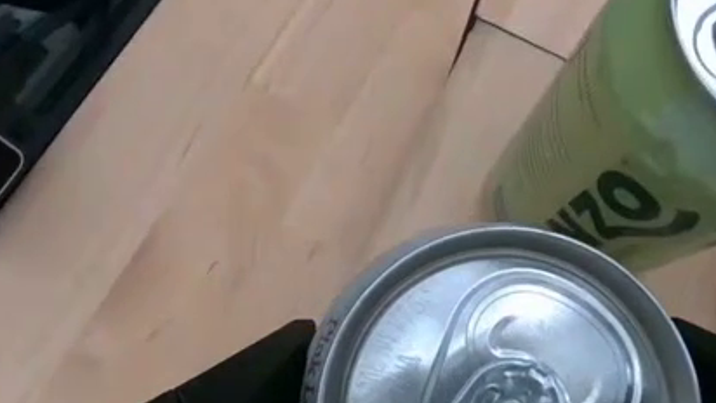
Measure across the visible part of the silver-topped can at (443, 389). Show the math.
Real span ≈ 5.7 cm
Edge pixels: (304, 389), (697, 389)
Span in the image = 697 - 304 = 393 px
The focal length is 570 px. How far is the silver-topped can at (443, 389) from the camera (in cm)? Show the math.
Depth = focal length * real span / span in the image = 570 * 5.7 / 393 = 8.3 cm
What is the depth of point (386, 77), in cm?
26.7
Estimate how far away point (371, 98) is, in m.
0.263
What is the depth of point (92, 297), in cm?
22.3
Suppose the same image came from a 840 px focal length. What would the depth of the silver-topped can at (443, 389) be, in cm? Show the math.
Depth = focal length * real span / span in the image = 840 * 5.7 / 393 = 12.2 cm
